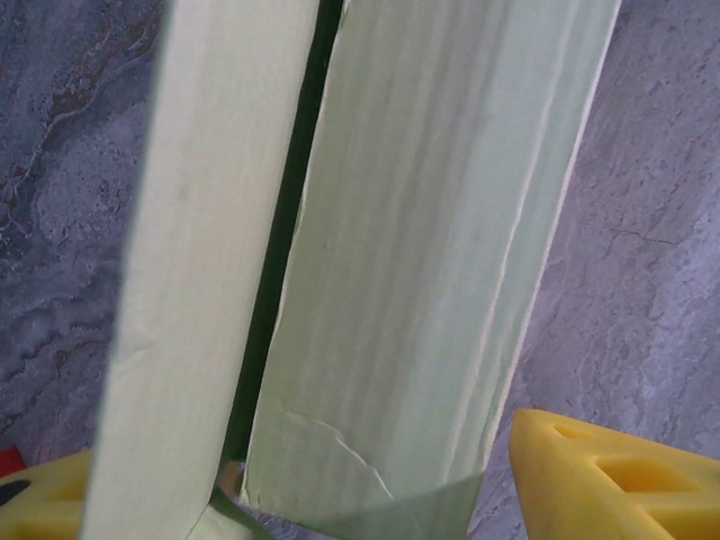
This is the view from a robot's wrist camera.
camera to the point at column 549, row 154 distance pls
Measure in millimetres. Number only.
63
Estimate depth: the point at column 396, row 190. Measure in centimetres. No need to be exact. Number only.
7
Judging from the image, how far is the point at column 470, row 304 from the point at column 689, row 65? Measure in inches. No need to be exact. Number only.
6
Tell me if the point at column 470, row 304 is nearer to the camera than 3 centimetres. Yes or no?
no
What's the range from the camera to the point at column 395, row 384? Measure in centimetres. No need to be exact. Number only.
7
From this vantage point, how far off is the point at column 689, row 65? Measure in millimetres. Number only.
146
